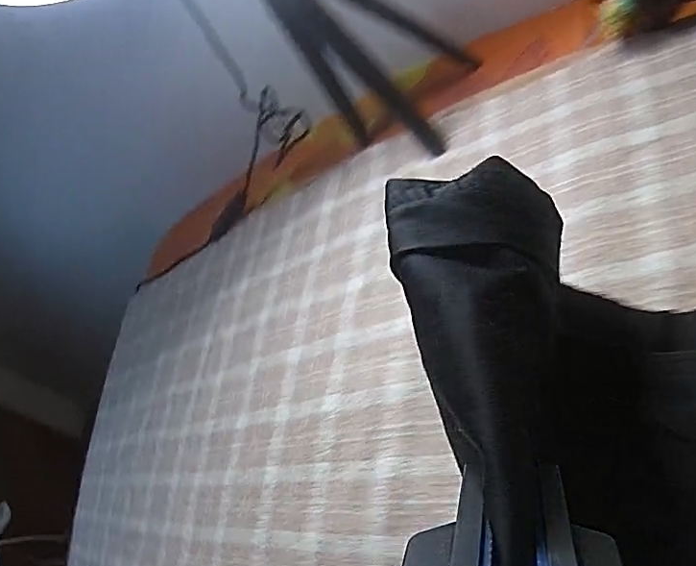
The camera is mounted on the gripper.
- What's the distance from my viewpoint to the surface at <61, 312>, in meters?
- About 1.043 m.
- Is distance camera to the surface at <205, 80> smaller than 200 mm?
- No.
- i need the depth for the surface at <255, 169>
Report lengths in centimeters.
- About 60.1 cm.
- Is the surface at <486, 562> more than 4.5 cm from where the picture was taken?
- Yes.
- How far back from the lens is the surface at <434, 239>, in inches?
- About 5.4 in.
